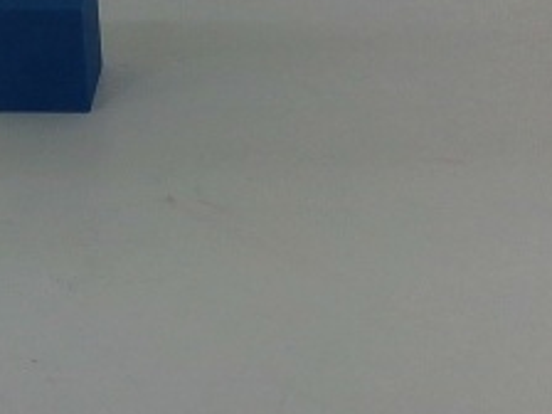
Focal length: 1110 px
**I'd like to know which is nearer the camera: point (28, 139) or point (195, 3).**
Point (28, 139)

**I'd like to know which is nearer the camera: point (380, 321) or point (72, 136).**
Point (380, 321)

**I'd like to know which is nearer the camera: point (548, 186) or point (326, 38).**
Point (548, 186)

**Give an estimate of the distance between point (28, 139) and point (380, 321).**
7.6 inches

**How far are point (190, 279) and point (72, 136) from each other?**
4.8 inches

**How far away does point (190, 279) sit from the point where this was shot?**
16.0 inches

